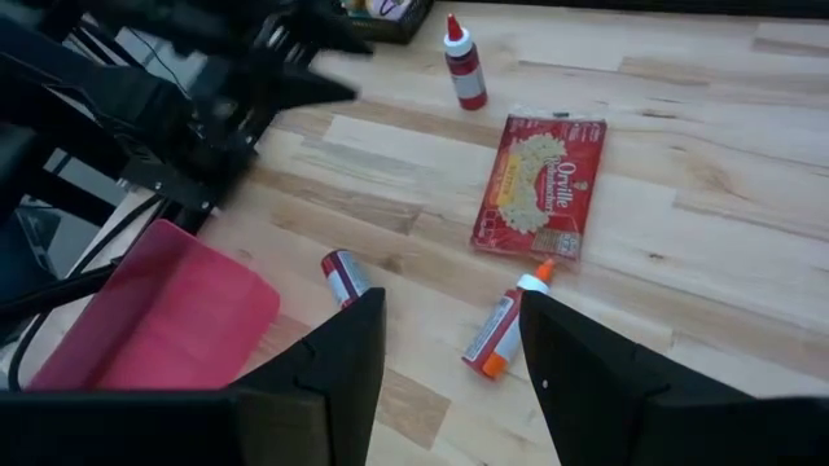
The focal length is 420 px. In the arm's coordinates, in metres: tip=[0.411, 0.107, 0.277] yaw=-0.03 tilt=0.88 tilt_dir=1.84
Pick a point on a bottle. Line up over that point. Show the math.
Bottle: pixel (494, 348)
Spot straight below the gripper: (543, 404)
Gap right in the image ~ -0.032 m
Gap up in the image ~ 0.042 m
Image right, in the arm's axes = (cos(yaw), sin(yaw)) = (cos(-0.03), sin(-0.03)) = (1.000, -0.030)
Image up, in the arm's axes = (-sin(yaw), cos(yaw)) = (0.030, 1.000)
Move = gap right * image right + gap up * image up = -0.032 * (1.000, -0.030) + 0.042 * (0.030, 1.000) = (-0.031, 0.043) m
New position = tip + move = (0.411, 0.107) + (-0.031, 0.043) = (0.380, 0.150) m
Length of the move = sqrt((-0.031)**2 + 0.043**2) = 0.053 m
Lined up before moving (within 0.02 m)? 0.053 >= 0.02, so no
